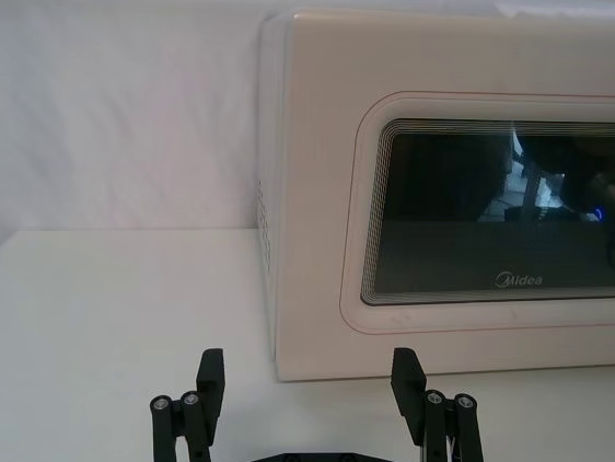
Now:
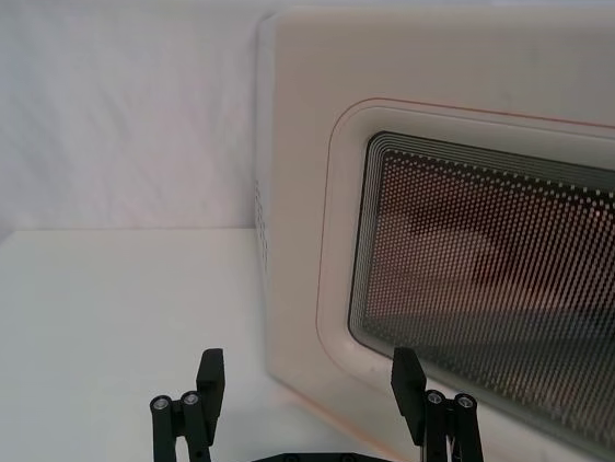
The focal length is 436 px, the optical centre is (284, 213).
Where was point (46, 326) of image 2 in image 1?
[47, 326]
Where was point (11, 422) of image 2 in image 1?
[12, 420]
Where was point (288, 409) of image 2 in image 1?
[290, 408]
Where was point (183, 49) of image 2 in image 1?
[184, 49]
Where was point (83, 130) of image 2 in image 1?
[84, 130]
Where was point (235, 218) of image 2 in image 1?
[237, 218]
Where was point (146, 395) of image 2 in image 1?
[147, 394]
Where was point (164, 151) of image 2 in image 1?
[165, 151]
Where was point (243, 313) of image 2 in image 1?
[245, 312]
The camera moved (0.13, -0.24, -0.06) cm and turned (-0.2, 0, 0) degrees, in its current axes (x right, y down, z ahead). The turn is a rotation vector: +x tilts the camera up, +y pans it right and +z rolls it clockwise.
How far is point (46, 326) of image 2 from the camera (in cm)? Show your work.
In image 1: (47, 326)
Lens distortion: small
Corrected for the turn = (47, 326) rotated by (0.2, 0, 0) degrees = (47, 324)
Disparity in y = 324 - 326 = -2 px, too small to triangulate
Depth by eye ~ 37.0 cm
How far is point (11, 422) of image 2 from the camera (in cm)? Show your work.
In image 1: (12, 420)
Lens distortion: small
Corrected for the turn = (12, 420) rotated by (0.2, 0, 0) degrees = (12, 418)
Disparity in y = 418 - 422 = -4 px, too small to triangulate
Depth by eye ~ 27.8 cm
